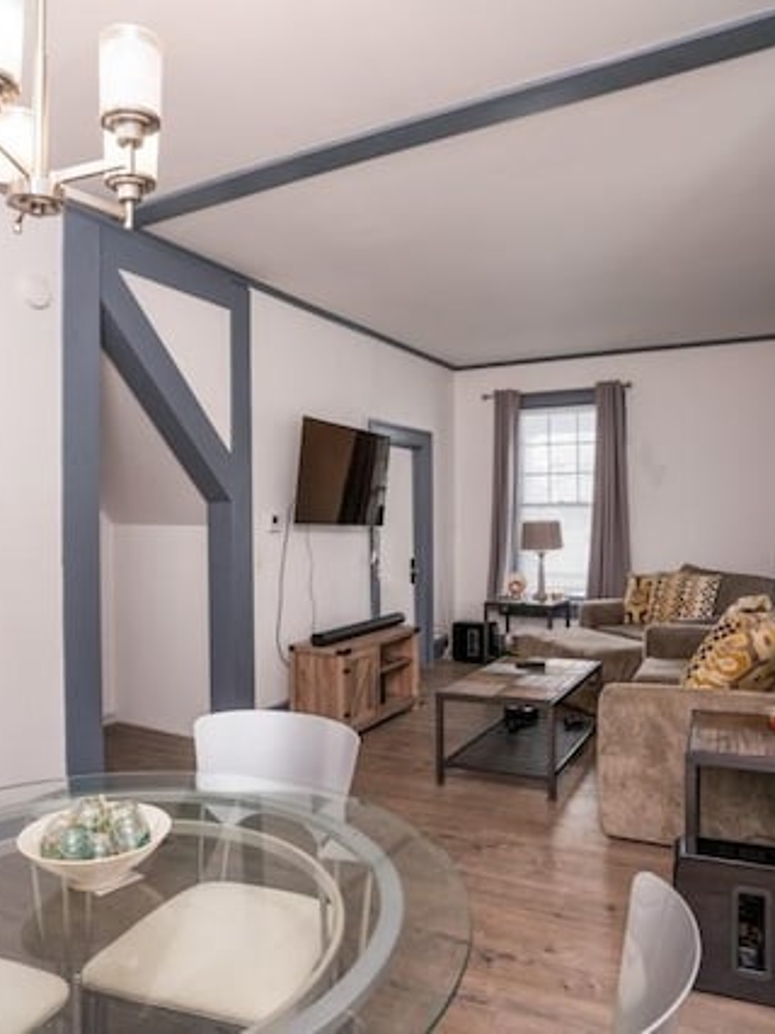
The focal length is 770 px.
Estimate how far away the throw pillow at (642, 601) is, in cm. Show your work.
Opposite edges: (649, 573), (634, 625)
Physical span ~ 40.7 cm
Apparent span = sqrt((649 - 634)**2 + (625 - 573)**2) = 54 px
Distance from the camera = focal length * physical span / apparent span = 770 * 40.7 / 54 = 580.4 cm
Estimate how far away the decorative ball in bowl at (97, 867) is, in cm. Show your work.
Opposite edges: (15, 845), (172, 829)
Physical span ~ 29.0 cm
Apparent span = sqrt((172 - 15)**2 + (845 - 829)**2) = 158 px
Distance from the camera = focal length * physical span / apparent span = 770 * 29.0 / 158 = 141.3 cm
